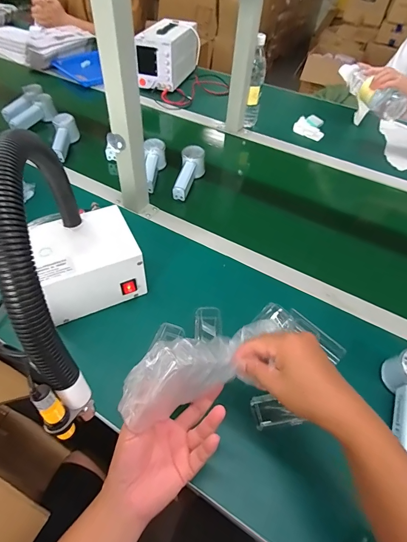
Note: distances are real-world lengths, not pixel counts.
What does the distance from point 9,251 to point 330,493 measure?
42.9 centimetres

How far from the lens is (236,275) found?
0.63m

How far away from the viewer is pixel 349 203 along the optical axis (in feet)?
3.66

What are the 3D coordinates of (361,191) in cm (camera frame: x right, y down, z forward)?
(52.2, -26.2, 108.5)

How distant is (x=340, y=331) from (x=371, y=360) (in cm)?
6.4

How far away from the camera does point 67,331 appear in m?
0.52

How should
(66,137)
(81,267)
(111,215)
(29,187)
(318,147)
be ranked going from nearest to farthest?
(81,267) → (111,215) → (29,187) → (66,137) → (318,147)

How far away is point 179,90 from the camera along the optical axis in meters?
1.14

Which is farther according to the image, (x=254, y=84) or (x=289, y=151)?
(x=289, y=151)

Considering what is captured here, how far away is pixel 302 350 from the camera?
32.8 centimetres

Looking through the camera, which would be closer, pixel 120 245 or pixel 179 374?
pixel 179 374

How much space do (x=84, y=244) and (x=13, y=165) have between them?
0.25 meters

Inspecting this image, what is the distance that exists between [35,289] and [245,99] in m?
0.87

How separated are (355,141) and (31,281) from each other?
3.494 feet

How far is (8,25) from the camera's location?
1642 millimetres

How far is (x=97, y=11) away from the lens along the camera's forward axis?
1.464 feet

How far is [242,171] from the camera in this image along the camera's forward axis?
3.664 feet

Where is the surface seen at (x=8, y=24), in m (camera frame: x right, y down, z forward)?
(-1.005, -1.267, 1.643)

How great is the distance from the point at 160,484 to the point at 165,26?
1.33 metres

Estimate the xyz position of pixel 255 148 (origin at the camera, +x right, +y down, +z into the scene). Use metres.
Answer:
(0.172, -0.407, 1.079)

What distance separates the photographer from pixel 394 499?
0.27 metres

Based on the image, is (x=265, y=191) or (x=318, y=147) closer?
(x=318, y=147)

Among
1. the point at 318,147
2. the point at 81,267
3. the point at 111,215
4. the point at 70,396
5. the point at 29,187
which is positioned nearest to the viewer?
the point at 70,396
